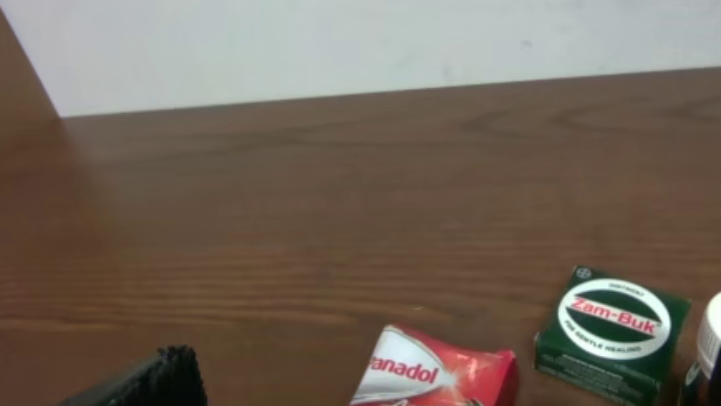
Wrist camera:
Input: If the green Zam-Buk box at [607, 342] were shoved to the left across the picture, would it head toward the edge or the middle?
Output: The middle
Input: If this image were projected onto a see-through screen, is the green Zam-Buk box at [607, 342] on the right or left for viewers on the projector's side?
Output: Right
